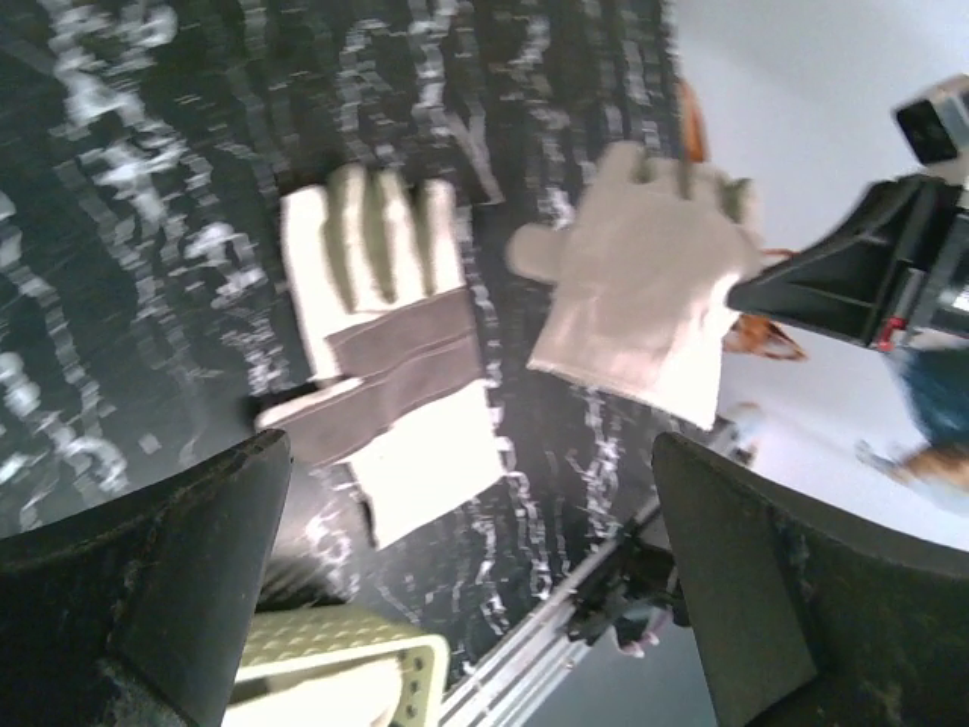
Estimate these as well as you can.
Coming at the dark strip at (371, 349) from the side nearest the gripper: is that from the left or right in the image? right
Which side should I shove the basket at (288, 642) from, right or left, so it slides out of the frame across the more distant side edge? left
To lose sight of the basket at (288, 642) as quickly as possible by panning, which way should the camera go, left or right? right
